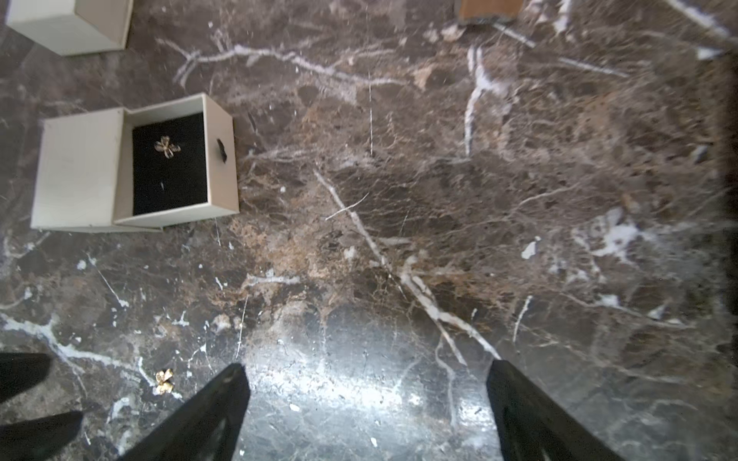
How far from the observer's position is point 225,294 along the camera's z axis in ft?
0.639

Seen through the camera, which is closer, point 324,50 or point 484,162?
point 484,162

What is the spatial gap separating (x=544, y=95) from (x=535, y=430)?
0.176 m

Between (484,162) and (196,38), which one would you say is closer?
(484,162)

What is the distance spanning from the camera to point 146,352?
0.666ft

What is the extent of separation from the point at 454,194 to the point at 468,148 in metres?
0.030

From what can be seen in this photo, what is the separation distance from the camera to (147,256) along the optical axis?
0.212 metres

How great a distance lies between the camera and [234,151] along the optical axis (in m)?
0.203

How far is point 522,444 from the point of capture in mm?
79

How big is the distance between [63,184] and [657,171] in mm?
390

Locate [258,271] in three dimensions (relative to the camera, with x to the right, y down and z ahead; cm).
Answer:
(-8.1, 2.9, 19.2)

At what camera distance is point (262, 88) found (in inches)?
8.13

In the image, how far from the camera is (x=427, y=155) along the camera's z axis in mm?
177

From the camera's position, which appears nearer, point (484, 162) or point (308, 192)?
point (484, 162)

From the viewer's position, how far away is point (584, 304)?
0.151 metres

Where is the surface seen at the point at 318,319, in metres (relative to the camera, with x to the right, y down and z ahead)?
(-0.035, 0.058, 0.180)

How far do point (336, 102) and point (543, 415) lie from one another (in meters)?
0.196

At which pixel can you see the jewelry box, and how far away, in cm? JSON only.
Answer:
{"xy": [76, 168], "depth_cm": 18.5}
